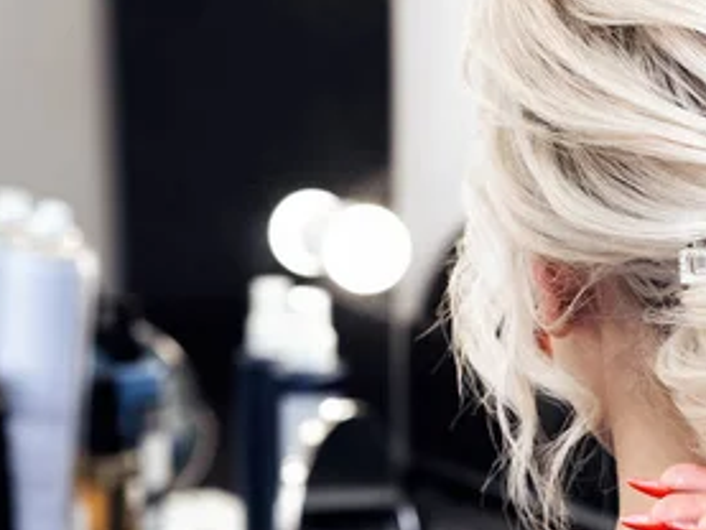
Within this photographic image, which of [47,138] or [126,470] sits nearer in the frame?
[126,470]

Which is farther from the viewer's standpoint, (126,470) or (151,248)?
(151,248)

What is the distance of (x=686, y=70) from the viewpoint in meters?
0.87

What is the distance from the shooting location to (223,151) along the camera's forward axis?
2241 mm

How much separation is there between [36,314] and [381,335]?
65cm

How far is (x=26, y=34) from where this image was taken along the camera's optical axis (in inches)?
80.6

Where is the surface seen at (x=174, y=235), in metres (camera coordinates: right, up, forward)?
(-0.21, 0.03, 2.20)

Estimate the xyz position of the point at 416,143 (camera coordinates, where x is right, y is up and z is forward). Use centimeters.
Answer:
(7, 13, 200)

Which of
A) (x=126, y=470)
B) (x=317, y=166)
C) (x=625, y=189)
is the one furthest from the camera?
(x=317, y=166)

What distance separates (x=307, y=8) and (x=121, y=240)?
0.39 meters

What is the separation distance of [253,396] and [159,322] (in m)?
0.41

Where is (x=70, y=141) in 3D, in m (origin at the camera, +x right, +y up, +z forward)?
(-0.31, 0.14, 2.08)

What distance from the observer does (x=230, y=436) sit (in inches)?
73.8

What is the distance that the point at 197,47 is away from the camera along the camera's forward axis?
2.20 metres

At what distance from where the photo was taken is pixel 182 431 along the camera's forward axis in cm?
179

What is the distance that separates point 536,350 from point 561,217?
0.16m

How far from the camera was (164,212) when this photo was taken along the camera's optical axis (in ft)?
7.17

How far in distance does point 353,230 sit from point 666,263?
1094 mm

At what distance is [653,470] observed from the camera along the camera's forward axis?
1014 millimetres

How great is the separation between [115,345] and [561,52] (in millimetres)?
880

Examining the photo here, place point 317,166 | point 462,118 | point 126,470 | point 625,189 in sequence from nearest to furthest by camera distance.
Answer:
1. point 625,189
2. point 126,470
3. point 462,118
4. point 317,166

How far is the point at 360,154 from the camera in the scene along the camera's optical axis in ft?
7.55

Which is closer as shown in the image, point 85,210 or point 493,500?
point 493,500
